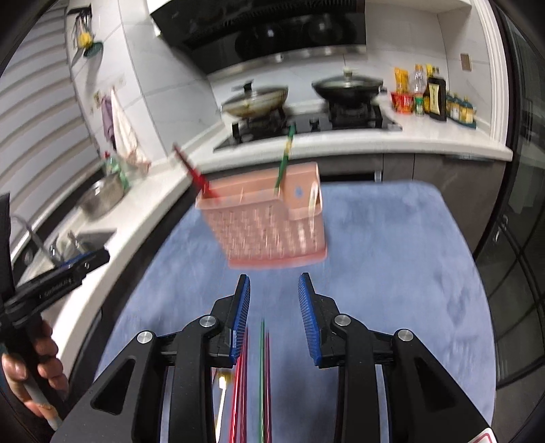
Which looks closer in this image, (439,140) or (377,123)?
(439,140)

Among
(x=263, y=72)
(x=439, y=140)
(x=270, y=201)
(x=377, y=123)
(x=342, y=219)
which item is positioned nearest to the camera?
(x=270, y=201)

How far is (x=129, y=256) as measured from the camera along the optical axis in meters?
0.458

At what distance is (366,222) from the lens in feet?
1.289

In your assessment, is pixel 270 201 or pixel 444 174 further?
pixel 444 174

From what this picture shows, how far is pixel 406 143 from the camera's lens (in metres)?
0.541

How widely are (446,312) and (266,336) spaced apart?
0.273 m

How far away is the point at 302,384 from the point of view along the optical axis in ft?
0.694

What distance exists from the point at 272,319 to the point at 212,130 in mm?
1085

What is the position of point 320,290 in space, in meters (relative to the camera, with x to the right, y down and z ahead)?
(0.072, 0.095, 0.312)

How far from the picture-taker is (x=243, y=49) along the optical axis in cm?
76.9

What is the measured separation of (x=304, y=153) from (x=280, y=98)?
346mm

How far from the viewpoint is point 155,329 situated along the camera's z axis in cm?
31.7

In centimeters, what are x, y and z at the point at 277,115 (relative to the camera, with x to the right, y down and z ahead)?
(1.8, -53.2, 89.1)

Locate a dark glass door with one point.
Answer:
[525,204]

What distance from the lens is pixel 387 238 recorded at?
34.9cm

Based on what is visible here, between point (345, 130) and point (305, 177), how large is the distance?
496 millimetres

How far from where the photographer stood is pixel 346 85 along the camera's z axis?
0.626 meters
